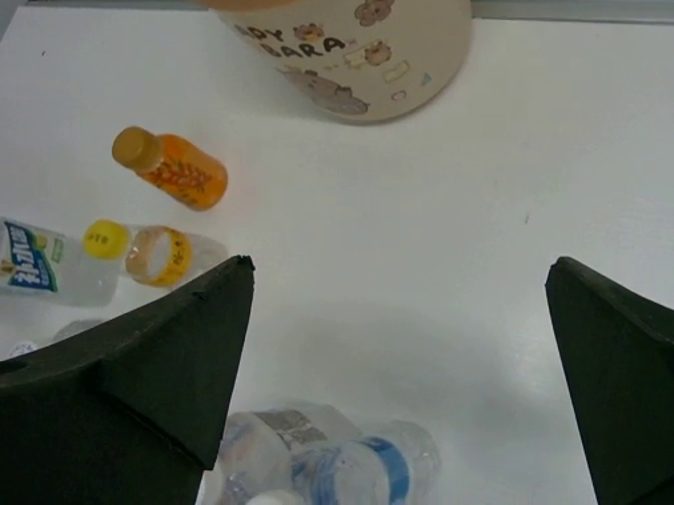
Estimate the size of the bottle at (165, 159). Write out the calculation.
Actual size ≈ 12.1 cm
Opposite edges: (122, 133), (222, 195)
Apparent size = sqrt((222 - 122)^2 + (195 - 133)^2) = 118 px
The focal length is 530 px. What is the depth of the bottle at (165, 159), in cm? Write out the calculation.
Distance from the camera = focal length * actual size / apparent size = 530 * 12.1 / 118 = 54.3 cm
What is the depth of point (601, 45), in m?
0.517
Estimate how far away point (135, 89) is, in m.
0.679
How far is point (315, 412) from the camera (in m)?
0.474
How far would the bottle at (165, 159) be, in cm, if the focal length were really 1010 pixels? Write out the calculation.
Distance from the camera = focal length * actual size / apparent size = 1010 * 12.1 / 118 = 103.6 cm
